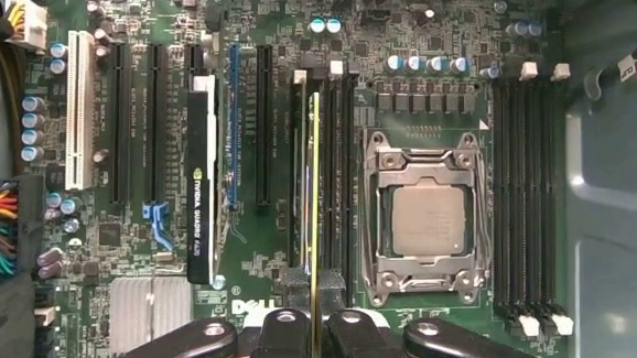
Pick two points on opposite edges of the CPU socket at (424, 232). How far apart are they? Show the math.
Real span ≈ 8.4 cm
Endpoints: (423, 149), (426, 291)
Span in pixels = √((426 − 423)² + (291 − 149)²) = 142 px
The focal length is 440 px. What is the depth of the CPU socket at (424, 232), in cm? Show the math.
Depth = focal length × real span / span in pixels = 440 × 8.4 / 142 = 26.0 cm
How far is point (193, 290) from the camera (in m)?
0.250
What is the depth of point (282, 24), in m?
0.258
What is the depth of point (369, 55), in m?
0.261
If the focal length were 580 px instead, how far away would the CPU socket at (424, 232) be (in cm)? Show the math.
Depth = focal length × real span / span in pixels = 580 × 8.4 / 142 = 34.3 cm
